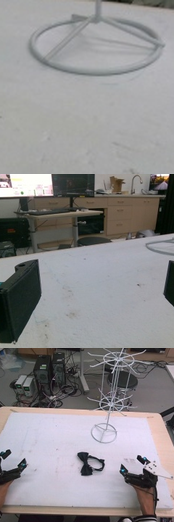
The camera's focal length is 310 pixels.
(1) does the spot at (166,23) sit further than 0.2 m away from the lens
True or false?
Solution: true
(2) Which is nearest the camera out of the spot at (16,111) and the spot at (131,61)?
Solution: the spot at (16,111)
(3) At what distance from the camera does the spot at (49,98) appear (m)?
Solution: about 0.25 m
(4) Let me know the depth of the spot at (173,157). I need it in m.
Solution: about 0.20 m
